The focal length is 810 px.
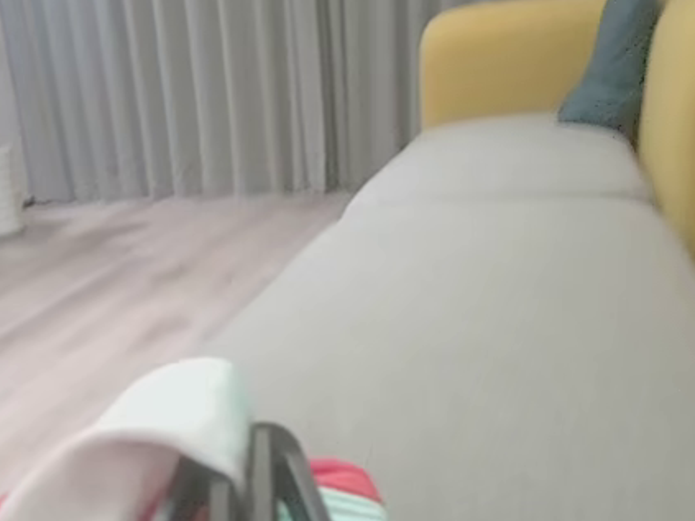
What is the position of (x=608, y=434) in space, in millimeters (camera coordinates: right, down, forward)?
(191, 129, 612)

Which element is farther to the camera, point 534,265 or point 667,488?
point 534,265

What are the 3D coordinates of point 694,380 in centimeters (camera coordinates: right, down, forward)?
(28.8, 10.3, 71.4)

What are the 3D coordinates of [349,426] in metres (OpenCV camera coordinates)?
(0.002, 0.130, 0.631)

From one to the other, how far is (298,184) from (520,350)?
309.4 centimetres

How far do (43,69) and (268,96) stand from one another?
3.779 ft

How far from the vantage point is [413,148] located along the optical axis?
219.7 centimetres

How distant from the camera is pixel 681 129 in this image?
1.512 meters

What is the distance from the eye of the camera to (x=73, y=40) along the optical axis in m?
3.872

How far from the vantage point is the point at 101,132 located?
396.6 centimetres

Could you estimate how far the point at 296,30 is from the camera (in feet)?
11.857

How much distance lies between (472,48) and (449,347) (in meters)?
2.029

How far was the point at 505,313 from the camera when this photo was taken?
880 mm

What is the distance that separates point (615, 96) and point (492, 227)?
1063mm

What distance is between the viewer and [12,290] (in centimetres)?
253.2

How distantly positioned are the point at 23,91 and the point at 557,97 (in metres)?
2.643

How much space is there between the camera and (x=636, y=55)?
6.878 ft

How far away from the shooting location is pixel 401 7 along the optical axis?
356.6 centimetres

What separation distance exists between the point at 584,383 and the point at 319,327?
28.6cm
